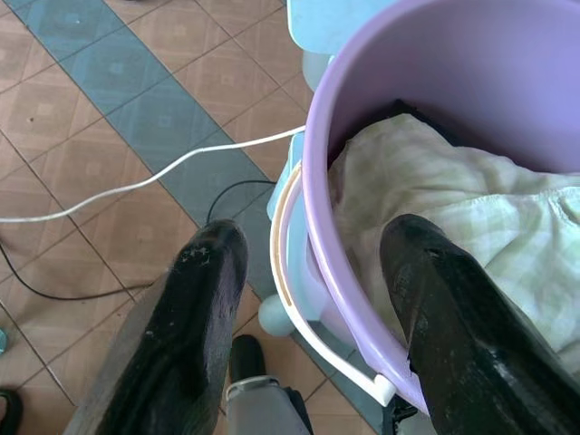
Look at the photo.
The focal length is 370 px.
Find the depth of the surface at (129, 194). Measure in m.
roughly 0.820 m
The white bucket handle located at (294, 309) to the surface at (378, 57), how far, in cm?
roughly 20.0 cm
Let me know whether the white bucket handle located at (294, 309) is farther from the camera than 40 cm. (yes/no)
no
